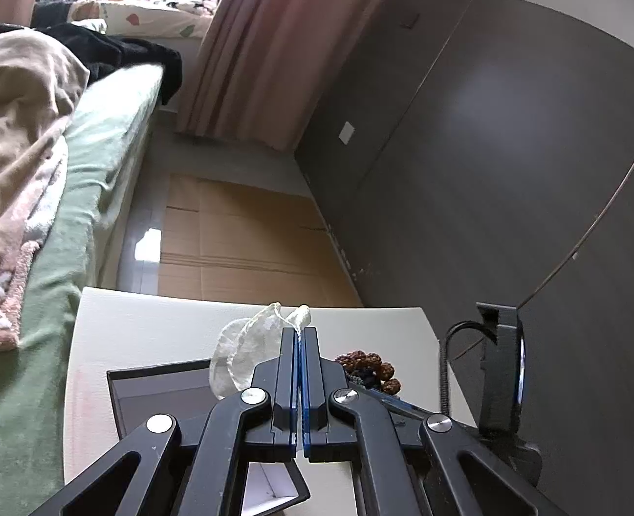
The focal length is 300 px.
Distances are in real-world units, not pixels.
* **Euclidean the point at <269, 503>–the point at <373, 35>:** 63.1 inches
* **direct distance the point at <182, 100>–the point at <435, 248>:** 50.3 inches
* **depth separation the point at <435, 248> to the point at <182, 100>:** 14.5 inches
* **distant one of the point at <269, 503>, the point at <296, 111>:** the point at <296, 111>
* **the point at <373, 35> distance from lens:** 44.6 inches
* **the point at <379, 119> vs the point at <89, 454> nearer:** the point at <89, 454>
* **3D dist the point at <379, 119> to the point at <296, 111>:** 21.4 inches
